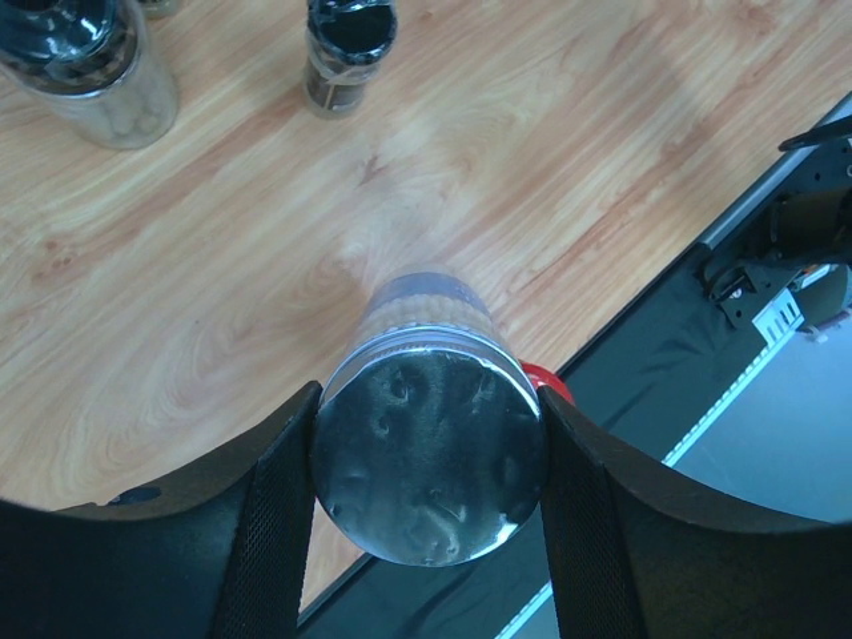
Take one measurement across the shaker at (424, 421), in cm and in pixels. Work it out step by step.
Real span ≈ 5.5 cm
Endpoints: (333, 374), (544, 483)
Span in the image = sqrt((544 - 333)^2 + (483 - 374)^2) = 237 px
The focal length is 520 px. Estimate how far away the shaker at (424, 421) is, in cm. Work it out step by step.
Distance = focal length * real span / span in the image = 520 * 5.5 / 237 = 12.1 cm
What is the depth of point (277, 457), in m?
0.09
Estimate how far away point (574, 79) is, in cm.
38.8
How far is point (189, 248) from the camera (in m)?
0.32
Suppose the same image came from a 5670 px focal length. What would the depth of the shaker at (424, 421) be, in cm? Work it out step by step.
Distance = focal length * real span / span in the image = 5670 * 5.5 / 237 = 131.6 cm
